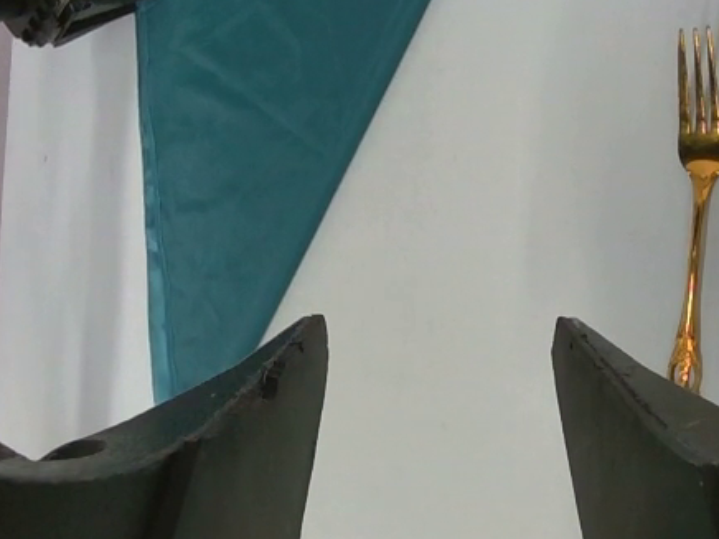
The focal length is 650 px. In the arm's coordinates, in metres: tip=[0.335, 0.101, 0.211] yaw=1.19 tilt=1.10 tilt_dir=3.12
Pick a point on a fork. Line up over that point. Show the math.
Fork: at (709, 140)
Where the gripper would land: (674, 320)
Offset right in the image: about 0.022 m
Offset up in the image: about 0.081 m
Image right, in the arm's axes = (cos(yaw), sin(yaw)) = (cos(1.19), sin(1.19)) = (0.372, 0.928)
Image up, in the arm's axes = (-sin(yaw), cos(yaw)) = (-0.928, 0.372)
Move = offset right * image right + offset up * image up = 0.022 * (0.372, 0.928) + 0.081 * (-0.928, 0.372) = (-0.067, 0.051) m
Goal = tip + move = (0.335, 0.101) + (-0.067, 0.051) = (0.268, 0.152) m
Length of the move = sqrt((-0.067)^2 + 0.051^2) = 0.084 m
Lined up before moving (within 0.02 m)? 0.084 >= 0.02, so no
